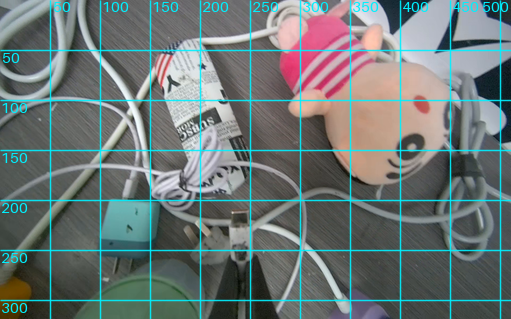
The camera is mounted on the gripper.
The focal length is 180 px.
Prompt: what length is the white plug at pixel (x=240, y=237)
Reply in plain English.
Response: Roughly 2.3 centimeters.

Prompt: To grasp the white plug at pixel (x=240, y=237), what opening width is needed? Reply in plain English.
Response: Somewhere near 1.0 centimeters.

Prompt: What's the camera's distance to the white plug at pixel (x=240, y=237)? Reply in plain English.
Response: It's roughly 7.7 centimeters from the lens.

